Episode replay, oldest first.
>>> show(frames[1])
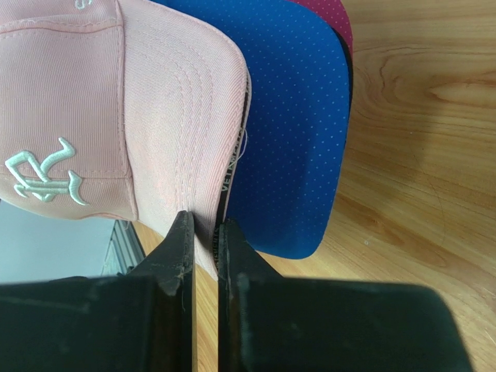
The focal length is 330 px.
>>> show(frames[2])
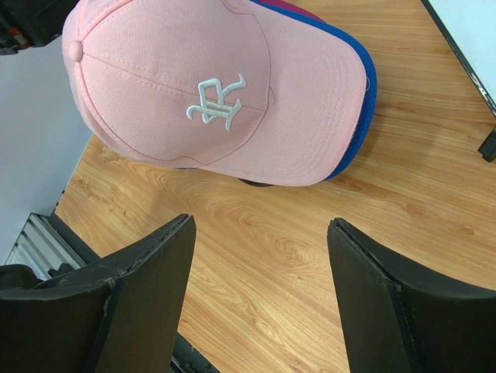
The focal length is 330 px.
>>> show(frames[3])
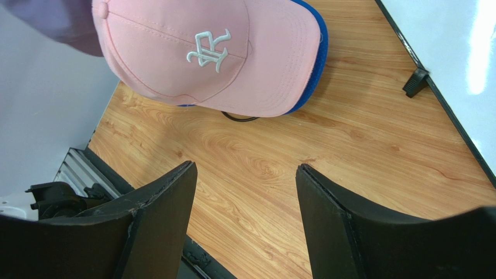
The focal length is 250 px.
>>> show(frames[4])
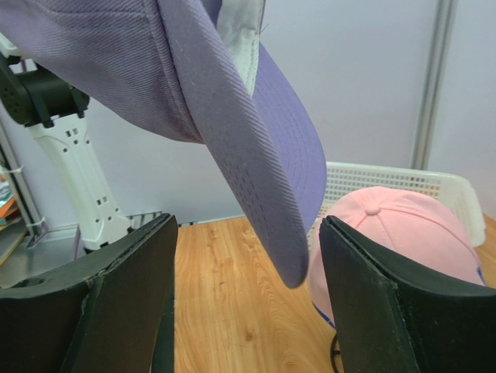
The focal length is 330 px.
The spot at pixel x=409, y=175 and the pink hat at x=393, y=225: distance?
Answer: A straight line from the spot at pixel x=409, y=175 to the pink hat at x=393, y=225 would be 48.7 cm long.
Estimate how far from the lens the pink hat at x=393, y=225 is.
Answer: The distance from the camera to the pink hat at x=393, y=225 comes out to 32.0 cm.
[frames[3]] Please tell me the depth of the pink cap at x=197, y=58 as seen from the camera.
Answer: The range from the camera to the pink cap at x=197, y=58 is 25.6 cm.
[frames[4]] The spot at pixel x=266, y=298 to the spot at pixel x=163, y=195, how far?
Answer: Straight-line distance, the spot at pixel x=266, y=298 to the spot at pixel x=163, y=195: 41.4 cm.
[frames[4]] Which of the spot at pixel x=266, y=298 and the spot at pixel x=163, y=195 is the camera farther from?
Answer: When the spot at pixel x=266, y=298 and the spot at pixel x=163, y=195 are compared by camera distance, the farther is the spot at pixel x=163, y=195.
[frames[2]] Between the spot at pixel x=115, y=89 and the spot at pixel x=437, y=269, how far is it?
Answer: From the spot at pixel x=437, y=269 to the spot at pixel x=115, y=89 it is 31.7 cm.
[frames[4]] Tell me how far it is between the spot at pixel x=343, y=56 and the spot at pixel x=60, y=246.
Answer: The Euclidean distance from the spot at pixel x=343, y=56 to the spot at pixel x=60, y=246 measures 80.5 cm.
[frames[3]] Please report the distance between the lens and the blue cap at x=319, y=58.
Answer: The distance between the lens and the blue cap at x=319, y=58 is 29.3 cm.
